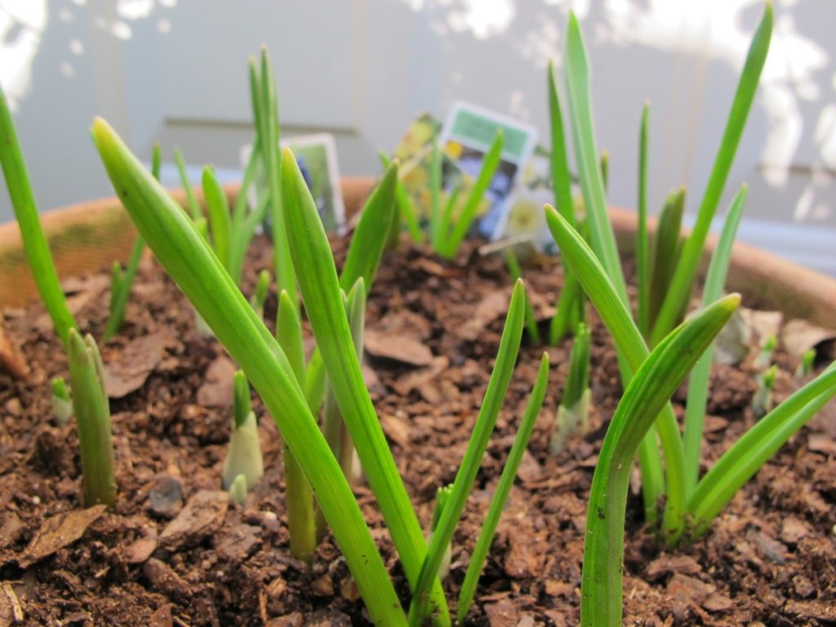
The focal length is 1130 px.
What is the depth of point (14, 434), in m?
0.447
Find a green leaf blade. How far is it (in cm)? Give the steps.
Location: (704, 361)
Edges: (687, 491), (744, 185)
Span in the image = √((744 - 687)² + (491 - 185)²) = 311 px
True span ≈ 11.5 cm
Depth = focal length × true span / span in the image = 1130 × 11.5 / 311 = 41.8 cm
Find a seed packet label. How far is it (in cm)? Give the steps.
Location: (471, 155)
Edges: (478, 107), (495, 237)
Span in the image = √((495 - 478)² + (237 - 107)²) = 131 px
True span ≈ 7.3 cm
Depth = focal length × true span / span in the image = 1130 × 7.3 / 131 = 63.0 cm
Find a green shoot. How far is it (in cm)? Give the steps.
Location: (611, 251)
Edges: (569, 16), (669, 522)
Span in the image = √((669 - 569)² + (522 - 16)²) = 516 px
True span ≈ 18.8 cm
Depth = focal length × true span / span in the image = 1130 × 18.8 / 516 = 41.2 cm
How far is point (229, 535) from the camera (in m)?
0.398
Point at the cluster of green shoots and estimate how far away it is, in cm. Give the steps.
Location: (448, 211)
Edges: (394, 242), (501, 131)
Span in the image = √((501 - 394)² + (242 - 131)²) = 154 px
True span ≈ 8.1 cm
Depth = focal length × true span / span in the image = 1130 × 8.1 / 154 = 59.4 cm
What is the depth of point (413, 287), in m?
0.581
